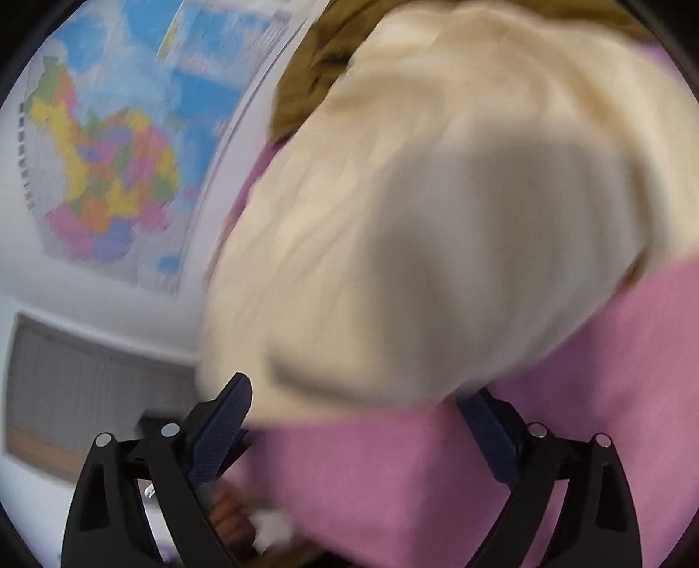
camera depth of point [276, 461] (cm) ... 24.9
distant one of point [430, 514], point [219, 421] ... point [430, 514]
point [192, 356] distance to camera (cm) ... 141.5
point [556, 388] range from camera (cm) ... 7.9
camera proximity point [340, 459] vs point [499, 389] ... point [499, 389]
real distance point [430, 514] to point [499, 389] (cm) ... 7.8
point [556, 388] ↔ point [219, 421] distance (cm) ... 12.7
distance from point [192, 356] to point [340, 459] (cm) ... 159.9
